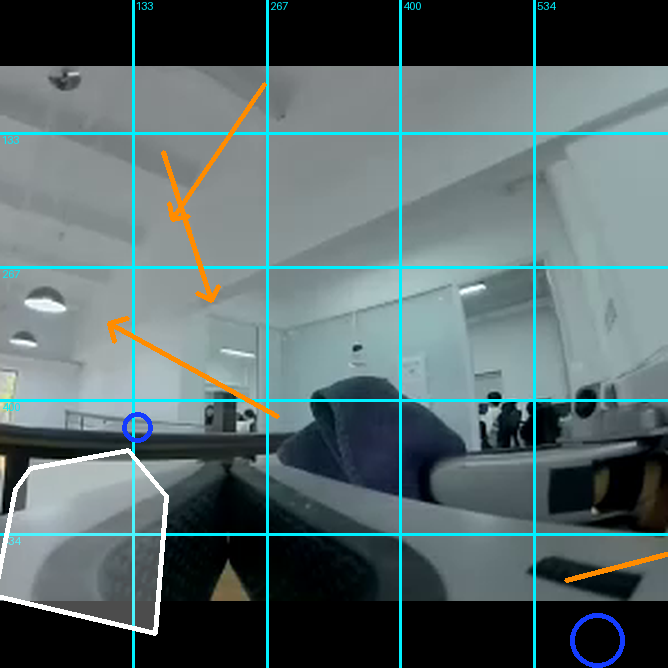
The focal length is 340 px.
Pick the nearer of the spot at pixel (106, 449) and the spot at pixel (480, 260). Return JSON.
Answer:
{"estimate": "spot at pixel (106, 449)"}
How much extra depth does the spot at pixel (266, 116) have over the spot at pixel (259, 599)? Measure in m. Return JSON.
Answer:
{"estimate_m": 3.51}
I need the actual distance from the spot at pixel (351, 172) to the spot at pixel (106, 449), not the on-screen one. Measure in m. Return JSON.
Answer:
{"estimate_m": 2.85}
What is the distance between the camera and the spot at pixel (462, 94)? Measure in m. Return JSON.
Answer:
{"estimate_m": 2.33}
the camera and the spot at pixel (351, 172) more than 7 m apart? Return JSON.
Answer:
{"estimate": false}
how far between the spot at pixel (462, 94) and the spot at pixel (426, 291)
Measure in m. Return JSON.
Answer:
{"estimate_m": 3.27}
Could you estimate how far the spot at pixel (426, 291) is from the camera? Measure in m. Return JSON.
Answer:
{"estimate_m": 5.37}
